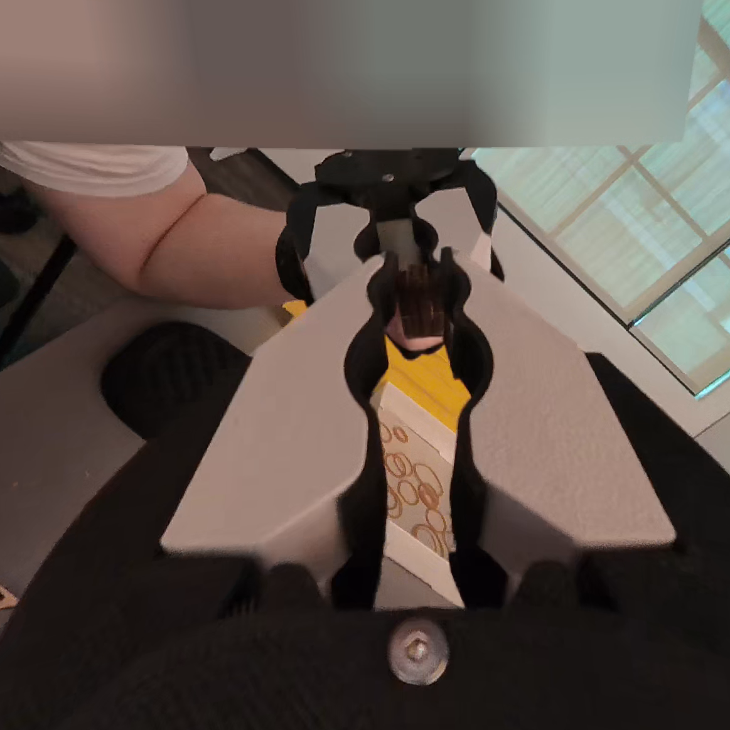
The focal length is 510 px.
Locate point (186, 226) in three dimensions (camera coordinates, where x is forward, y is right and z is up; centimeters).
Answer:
(42.9, -14.6, 12.0)

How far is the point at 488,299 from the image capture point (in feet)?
0.352

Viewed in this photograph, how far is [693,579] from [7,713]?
7.4cm

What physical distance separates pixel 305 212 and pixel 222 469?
0.170 metres

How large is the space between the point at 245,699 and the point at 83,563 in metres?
0.030

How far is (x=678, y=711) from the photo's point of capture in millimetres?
47

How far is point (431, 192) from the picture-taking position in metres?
0.227

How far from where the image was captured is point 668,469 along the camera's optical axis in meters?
0.071

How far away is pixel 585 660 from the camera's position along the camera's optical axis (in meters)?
0.052

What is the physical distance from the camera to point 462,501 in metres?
0.079

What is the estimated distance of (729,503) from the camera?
0.066 meters

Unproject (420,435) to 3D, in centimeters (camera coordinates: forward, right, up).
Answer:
(62.6, 7.2, -7.9)

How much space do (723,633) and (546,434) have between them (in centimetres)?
3.1

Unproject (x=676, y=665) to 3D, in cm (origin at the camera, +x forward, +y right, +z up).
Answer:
(5.0, 3.0, -2.9)

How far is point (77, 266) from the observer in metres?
1.474

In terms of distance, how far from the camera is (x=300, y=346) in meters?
0.100

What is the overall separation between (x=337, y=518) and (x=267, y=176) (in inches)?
118.80
